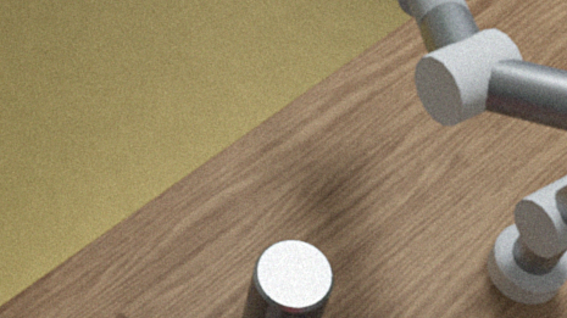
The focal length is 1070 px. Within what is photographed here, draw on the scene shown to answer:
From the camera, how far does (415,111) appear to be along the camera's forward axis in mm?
1231

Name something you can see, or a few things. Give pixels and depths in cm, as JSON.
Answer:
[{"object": "can", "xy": [287, 299], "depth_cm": 95.0}]

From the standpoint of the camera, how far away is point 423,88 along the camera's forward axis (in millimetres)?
891

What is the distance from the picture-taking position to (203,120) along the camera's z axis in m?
2.037

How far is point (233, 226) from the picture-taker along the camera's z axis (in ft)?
3.649

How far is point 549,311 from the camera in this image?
110.7 centimetres

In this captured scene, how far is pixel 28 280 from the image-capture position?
1802mm

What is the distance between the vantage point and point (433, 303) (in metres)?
1.093
